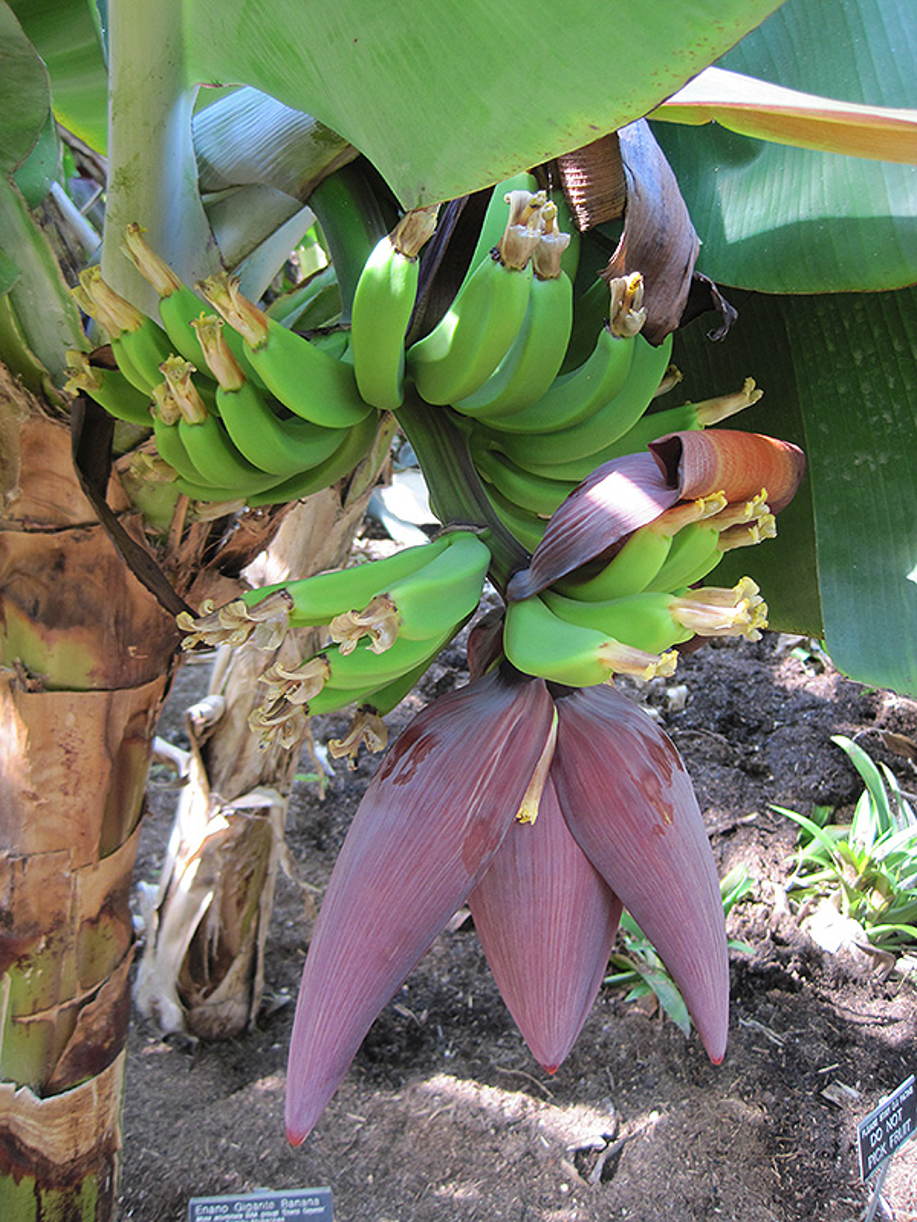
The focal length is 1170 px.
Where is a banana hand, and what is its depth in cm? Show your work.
Location: (667, 614)
Opposite edges: (557, 614), (764, 614)
Span in the image = 764 - 557 = 207 px
True span: about 10.4 cm
Distance from the camera = focal length * true span / span in the image = 1170 * 10.4 / 207 = 58.8 cm
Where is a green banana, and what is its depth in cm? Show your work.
Location: (659, 429)
Opposite edges: (537, 472), (757, 390)
Span in the image = sqrt((757 - 537)^2 + (472 - 390)^2) = 235 px
True span: about 15.5 cm
Distance from the camera = focal length * true span / span in the image = 1170 * 15.5 / 235 = 77.2 cm
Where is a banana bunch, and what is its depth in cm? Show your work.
Location: (352, 613)
Opposite edges: (184, 646), (486, 570)
Span in the image = sqrt((486 - 184)^2 + (646 - 570)^2) = 311 px
True span: about 16.9 cm
Distance from the camera = focal length * true span / span in the image = 1170 * 16.9 / 311 = 63.6 cm
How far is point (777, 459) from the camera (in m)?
0.61
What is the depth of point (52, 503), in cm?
83.6
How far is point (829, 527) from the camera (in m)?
0.84
